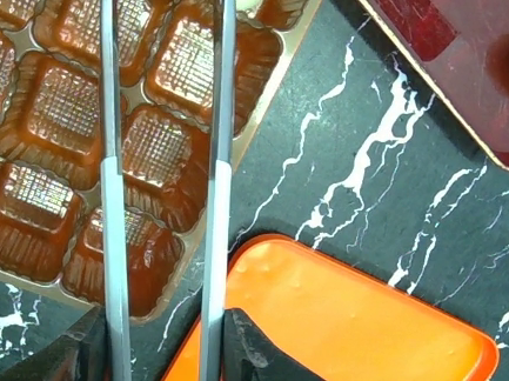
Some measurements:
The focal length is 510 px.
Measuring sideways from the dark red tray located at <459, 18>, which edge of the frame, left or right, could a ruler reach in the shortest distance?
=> Right.
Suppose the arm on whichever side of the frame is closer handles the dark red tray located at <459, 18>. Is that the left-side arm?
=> No.
